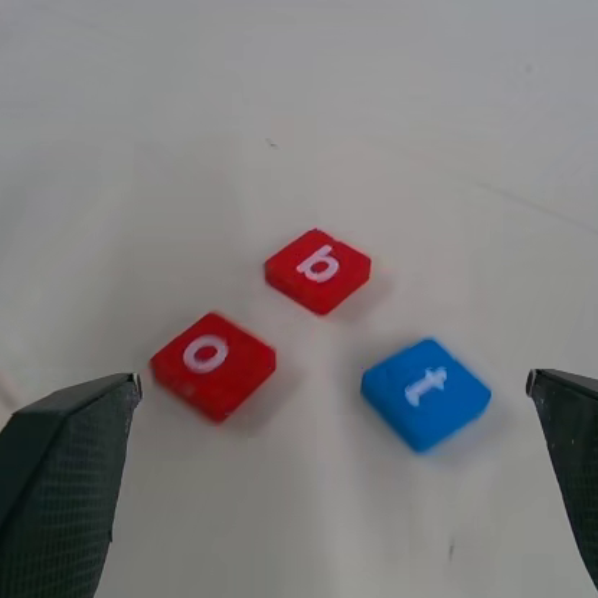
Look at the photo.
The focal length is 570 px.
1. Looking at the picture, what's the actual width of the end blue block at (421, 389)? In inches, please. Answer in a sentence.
The end blue block at (421, 389) measures 1.2 inches across.
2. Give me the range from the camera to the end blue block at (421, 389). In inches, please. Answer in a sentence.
The distance from the camera to the end blue block at (421, 389) is 7.2 inches.
